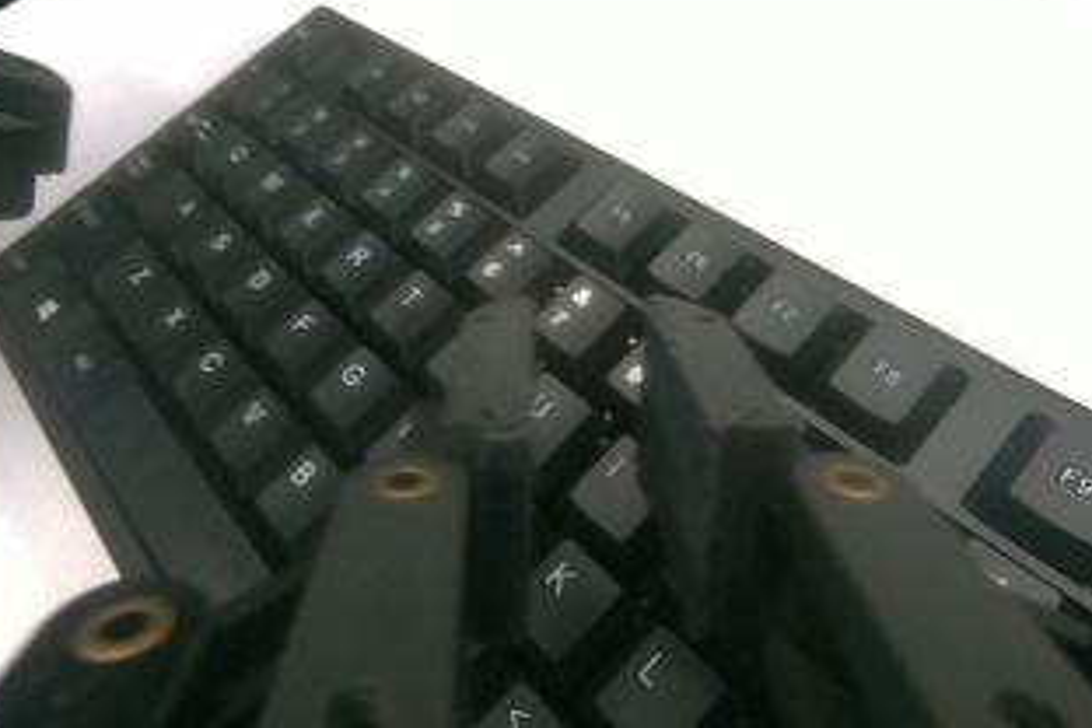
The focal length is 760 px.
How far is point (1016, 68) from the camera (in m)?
0.179
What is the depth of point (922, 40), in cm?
19.2
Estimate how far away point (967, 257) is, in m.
0.154
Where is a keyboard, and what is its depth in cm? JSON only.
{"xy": [225, 309], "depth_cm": 16.7}
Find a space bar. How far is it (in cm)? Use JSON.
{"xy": [190, 533], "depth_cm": 13.8}
